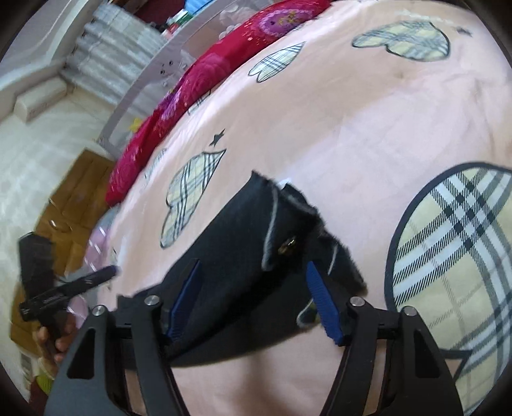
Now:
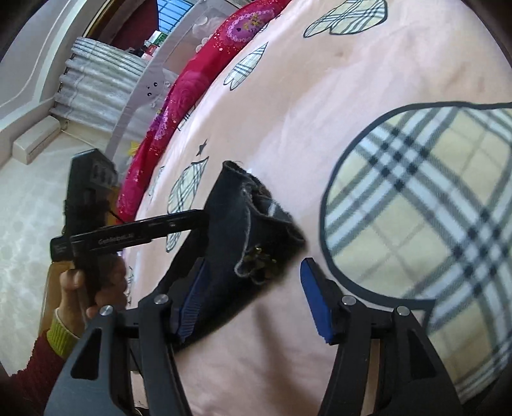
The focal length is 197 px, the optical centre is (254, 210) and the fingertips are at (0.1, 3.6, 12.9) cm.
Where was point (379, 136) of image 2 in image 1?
[456, 186]
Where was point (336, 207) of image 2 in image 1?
[408, 253]
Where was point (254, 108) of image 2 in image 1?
[293, 106]
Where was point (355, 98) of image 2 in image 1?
[428, 131]
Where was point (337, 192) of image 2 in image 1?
[410, 237]
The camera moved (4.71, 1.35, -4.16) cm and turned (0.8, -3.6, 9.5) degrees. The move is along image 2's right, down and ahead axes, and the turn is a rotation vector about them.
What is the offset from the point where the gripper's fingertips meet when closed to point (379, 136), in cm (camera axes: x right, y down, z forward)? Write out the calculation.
In image 1: (456, 186)
Lens distortion: too large to triangulate
Estimated depth ~ 11.1 cm
Right of the camera ~ 8.9 cm
Down from the camera ~ -5.2 cm
Offset = (right, down, depth) - fingertips = (8.9, -5.2, 11.1) - (0.1, 3.6, 12.9) = (8.8, -8.8, -1.8) cm
If I closed now, would that point be between the fingertips? no
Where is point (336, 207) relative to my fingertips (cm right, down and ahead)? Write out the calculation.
In image 1: (408, 253)
Lens distortion: too large to triangulate
Estimated depth ~ 12.7 cm
Right of the camera ~ 5.7 cm
Down from the camera ~ -0.2 cm
Offset = (right, down, depth) - fingertips = (5.7, -0.2, 12.7) - (0.1, 3.6, 12.9) = (5.6, -3.8, -0.2) cm
If I closed now, would that point be between the fingertips? no
